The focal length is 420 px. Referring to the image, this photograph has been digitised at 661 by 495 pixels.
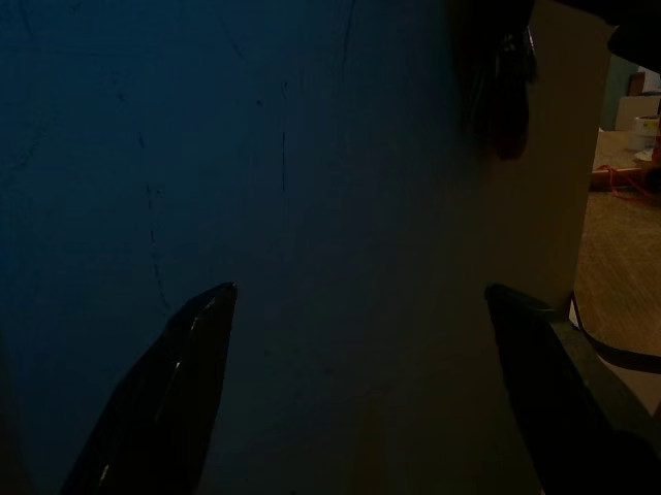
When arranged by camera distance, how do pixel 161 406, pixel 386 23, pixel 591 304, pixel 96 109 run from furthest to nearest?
1. pixel 591 304
2. pixel 386 23
3. pixel 96 109
4. pixel 161 406

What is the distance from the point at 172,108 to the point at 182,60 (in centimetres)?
1.6

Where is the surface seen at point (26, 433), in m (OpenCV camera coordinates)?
(-0.097, 0.059, 0.133)

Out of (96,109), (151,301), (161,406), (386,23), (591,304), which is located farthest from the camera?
(591,304)

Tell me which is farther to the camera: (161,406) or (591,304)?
(591,304)

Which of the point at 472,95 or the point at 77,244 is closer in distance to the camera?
the point at 77,244

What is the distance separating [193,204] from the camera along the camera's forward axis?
151 mm

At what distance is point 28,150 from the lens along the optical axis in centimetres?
11.8

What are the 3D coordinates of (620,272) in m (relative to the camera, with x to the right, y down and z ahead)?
(0.311, 0.030, 0.458)

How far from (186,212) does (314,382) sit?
0.372 ft

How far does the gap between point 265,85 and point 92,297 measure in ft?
0.32

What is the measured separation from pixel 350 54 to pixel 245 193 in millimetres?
79

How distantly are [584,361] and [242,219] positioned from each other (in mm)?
126

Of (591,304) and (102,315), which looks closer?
(102,315)

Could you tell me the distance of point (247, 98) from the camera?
6.17 inches

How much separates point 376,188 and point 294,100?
6.4cm

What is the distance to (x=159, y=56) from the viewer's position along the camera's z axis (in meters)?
0.13

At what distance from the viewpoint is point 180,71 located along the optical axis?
13.9cm

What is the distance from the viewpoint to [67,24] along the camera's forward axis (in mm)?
118

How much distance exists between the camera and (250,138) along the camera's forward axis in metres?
0.16

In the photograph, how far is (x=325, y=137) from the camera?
0.19 m

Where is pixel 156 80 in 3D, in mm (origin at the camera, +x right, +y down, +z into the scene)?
(-57, -53, 135)

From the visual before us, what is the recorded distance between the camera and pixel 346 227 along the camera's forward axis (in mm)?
206
